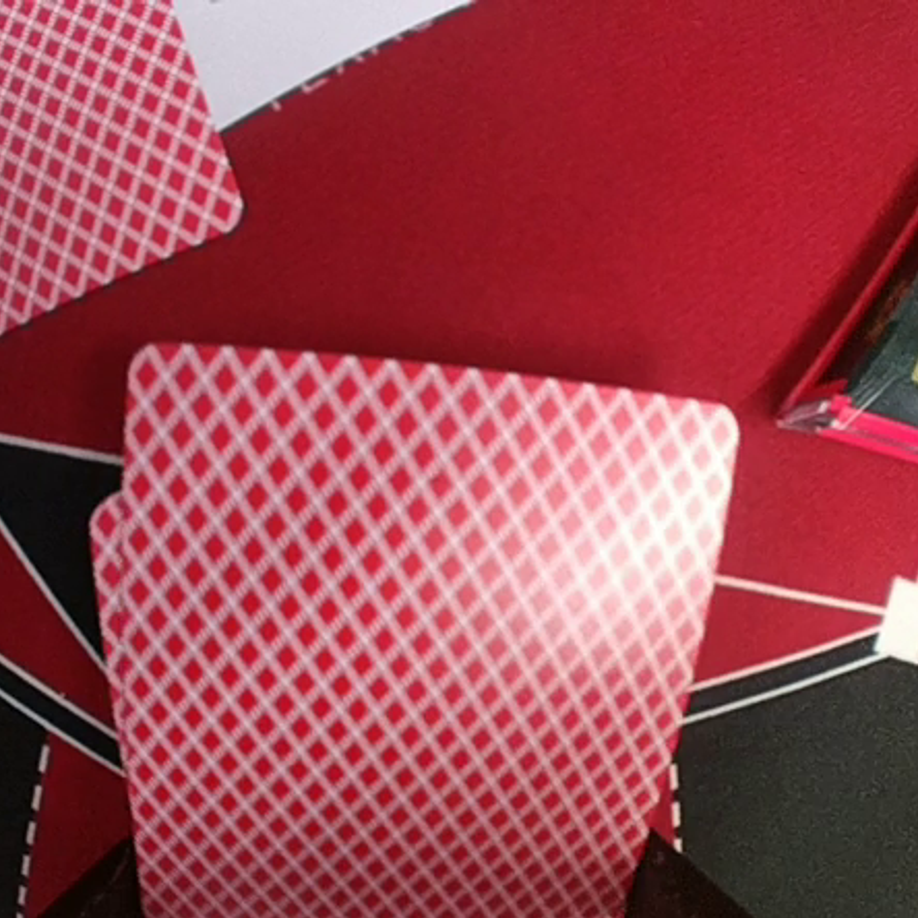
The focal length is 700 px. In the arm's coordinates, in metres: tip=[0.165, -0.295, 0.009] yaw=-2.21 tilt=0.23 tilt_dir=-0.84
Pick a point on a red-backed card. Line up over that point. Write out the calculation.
Red-backed card: pixel (412, 600)
Spot straight below the gripper: (387, 873)
Offset right in the image: about 0.003 m
Offset up in the image: about 0.047 m
Image right, in the arm's axes = (cos(yaw), sin(yaw)) = (cos(-2.21), sin(-2.21)) = (-0.597, -0.803)
Image up, in the arm's axes = (-sin(yaw), cos(yaw)) = (0.803, -0.597)
Move = offset right * image right + offset up * image up = 0.003 * (-0.597, -0.803) + 0.047 * (0.803, -0.597) = (0.036, -0.030) m
Target = tip + move = (0.165, -0.295) + (0.036, -0.030) = (0.201, -0.325) m
Length of the move = sqrt(0.036^2 + (-0.030)^2) = 0.047 m
Lined up already (within 0.02 m)? 0.047 >= 0.02, so no
